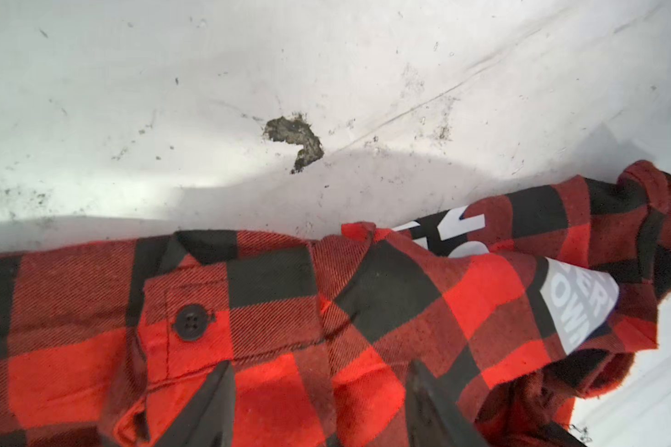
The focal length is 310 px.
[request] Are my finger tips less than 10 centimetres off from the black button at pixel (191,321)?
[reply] Yes
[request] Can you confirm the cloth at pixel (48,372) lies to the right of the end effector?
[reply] No
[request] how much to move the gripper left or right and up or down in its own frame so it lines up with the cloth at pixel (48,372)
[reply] Shift 11.5 centimetres left and 2.9 centimetres down.
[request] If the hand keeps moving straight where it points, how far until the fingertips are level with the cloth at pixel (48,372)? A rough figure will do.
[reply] Something like 1 inch.
